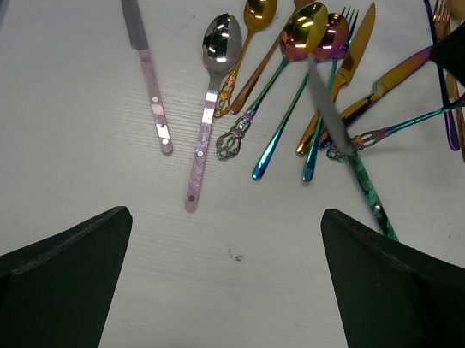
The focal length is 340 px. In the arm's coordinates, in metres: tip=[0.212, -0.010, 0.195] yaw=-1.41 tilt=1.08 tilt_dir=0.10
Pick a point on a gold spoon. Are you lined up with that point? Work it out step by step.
Gold spoon: pixel (261, 4)
Going straight down, the gripper lands at: (209, 229)
Offset right in the picture ≈ 0.049 m
Offset up in the picture ≈ 0.241 m
Picture right, in the arm's axes = (cos(yaw), sin(yaw)) = (cos(-1.41), sin(-1.41)) = (0.160, -0.987)
Picture up, in the arm's axes = (-sin(yaw), cos(yaw)) = (0.987, 0.160)
Move = offset right · picture right + offset up · picture up = 0.049 · (0.160, -0.987) + 0.241 · (0.987, 0.160) = (0.246, -0.010) m
Target = tip + move = (0.212, -0.010) + (0.246, -0.010) = (0.458, -0.020) m
Distance to move = √(0.246² + (-0.010)²) = 0.246 m
Lined up (within 0.02 m)? 0.246 ≥ 0.02, so no
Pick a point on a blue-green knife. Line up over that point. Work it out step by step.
Blue-green knife: pixel (322, 99)
Going straight down, the gripper lands at: (209, 229)
Offset right in the picture ≈ 0.121 m
Offset up in the picture ≈ 0.144 m
Picture right, in the arm's axes = (cos(yaw), sin(yaw)) = (cos(-1.41), sin(-1.41)) = (0.160, -0.987)
Picture up, in the arm's axes = (-sin(yaw), cos(yaw)) = (0.987, 0.160)
Move = offset right · picture right + offset up · picture up = 0.121 · (0.160, -0.987) + 0.144 · (0.987, 0.160) = (0.161, -0.096) m
Target = tip + move = (0.212, -0.010) + (0.161, -0.096) = (0.373, -0.106) m
Distance to move = √(0.161² + (-0.096)²) = 0.187 m
Lined up already (within 0.02 m)? 0.187 ≥ 0.02, so no
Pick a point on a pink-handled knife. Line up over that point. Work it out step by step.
Pink-handled knife: pixel (132, 13)
Going straight down, the gripper lands at: (209, 229)
Offset right in the picture ≈ -0.090 m
Offset up in the picture ≈ 0.231 m
Picture right, in the arm's axes = (cos(yaw), sin(yaw)) = (cos(-1.41), sin(-1.41)) = (0.160, -0.987)
Picture up, in the arm's axes = (-sin(yaw), cos(yaw)) = (0.987, 0.160)
Move = offset right · picture right + offset up · picture up = -0.090 · (0.160, -0.987) + 0.231 · (0.987, 0.160) = (0.214, 0.126) m
Target = tip + move = (0.212, -0.010) + (0.214, 0.126) = (0.426, 0.116) m
Distance to move = √(0.214² + 0.126²) = 0.248 m
Lined up already (within 0.02 m)? 0.248 ≥ 0.02, so no
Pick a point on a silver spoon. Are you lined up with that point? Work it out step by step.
Silver spoon: pixel (221, 48)
Going straight down, the gripper lands at: (209, 229)
Offset right in the picture ≈ 0.006 m
Offset up in the picture ≈ 0.183 m
Picture right, in the arm's axes = (cos(yaw), sin(yaw)) = (cos(-1.41), sin(-1.41)) = (0.160, -0.987)
Picture up, in the arm's axes = (-sin(yaw), cos(yaw)) = (0.987, 0.160)
Move = offset right · picture right + offset up · picture up = 0.006 · (0.160, -0.987) + 0.183 · (0.987, 0.160) = (0.182, 0.023) m
Target = tip + move = (0.212, -0.010) + (0.182, 0.023) = (0.394, 0.013) m
Distance to move = √(0.182² + 0.023²) = 0.183 m
Lined up (within 0.02 m)? 0.183 ≥ 0.02, so no
